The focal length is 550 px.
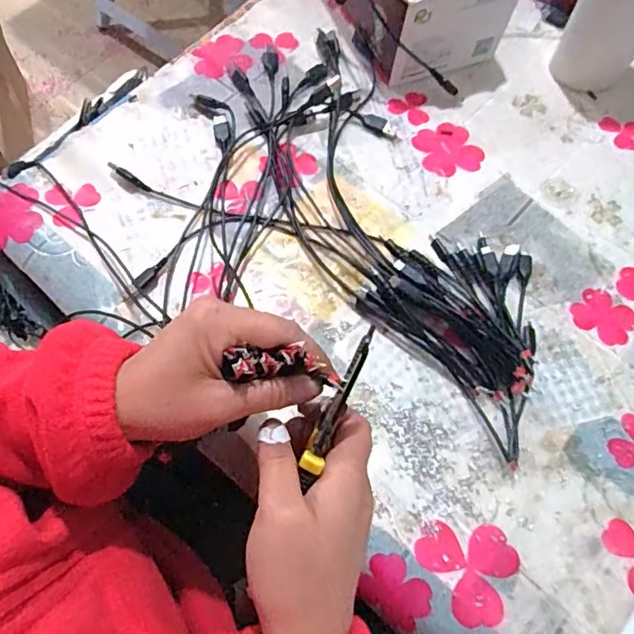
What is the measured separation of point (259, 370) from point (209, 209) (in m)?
0.229

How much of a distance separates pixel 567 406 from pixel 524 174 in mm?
217

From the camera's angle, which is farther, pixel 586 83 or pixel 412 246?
pixel 586 83

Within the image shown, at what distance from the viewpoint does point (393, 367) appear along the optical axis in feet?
1.462

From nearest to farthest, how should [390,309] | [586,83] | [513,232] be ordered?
[390,309]
[513,232]
[586,83]

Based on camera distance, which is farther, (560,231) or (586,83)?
(586,83)

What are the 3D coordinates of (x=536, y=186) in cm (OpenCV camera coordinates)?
(19.6, -12.1, 52.9)

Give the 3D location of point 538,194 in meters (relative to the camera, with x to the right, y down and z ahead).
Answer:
(0.196, -0.112, 0.524)

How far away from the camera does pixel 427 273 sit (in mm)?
463

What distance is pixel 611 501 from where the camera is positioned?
1.382ft

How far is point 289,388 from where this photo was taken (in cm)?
30.4

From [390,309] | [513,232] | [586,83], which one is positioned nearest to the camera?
[390,309]

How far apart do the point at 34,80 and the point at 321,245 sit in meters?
1.094

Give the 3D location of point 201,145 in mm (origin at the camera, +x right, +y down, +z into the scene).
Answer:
(-111, -165, 511)

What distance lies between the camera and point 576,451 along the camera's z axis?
43.3 cm

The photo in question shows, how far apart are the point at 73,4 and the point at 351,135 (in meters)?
1.199

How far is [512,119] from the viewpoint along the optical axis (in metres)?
0.561

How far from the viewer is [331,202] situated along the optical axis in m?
0.502

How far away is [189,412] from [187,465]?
17.4cm

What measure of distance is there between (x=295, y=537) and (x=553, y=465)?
24.0cm

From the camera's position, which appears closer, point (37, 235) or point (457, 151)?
point (37, 235)

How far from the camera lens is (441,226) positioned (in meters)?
0.503

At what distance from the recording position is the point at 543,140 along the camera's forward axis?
1.817 ft
